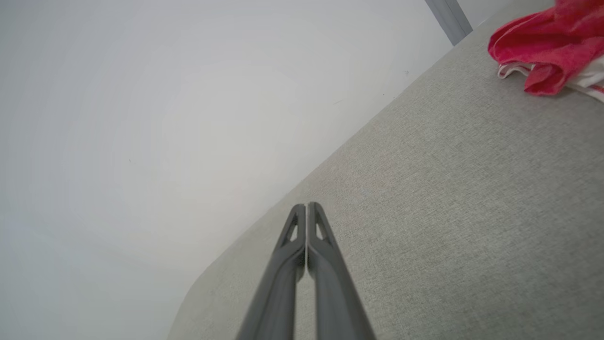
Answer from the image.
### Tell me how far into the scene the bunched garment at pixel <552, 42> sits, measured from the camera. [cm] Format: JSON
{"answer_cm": 16.5}

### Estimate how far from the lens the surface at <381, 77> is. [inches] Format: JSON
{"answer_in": 20.7}

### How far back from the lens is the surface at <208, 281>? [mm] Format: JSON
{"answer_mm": 561}

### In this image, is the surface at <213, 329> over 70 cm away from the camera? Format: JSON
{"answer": false}

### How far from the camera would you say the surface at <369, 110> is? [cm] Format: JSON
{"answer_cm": 55.5}

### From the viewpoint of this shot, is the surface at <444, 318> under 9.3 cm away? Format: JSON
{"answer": false}

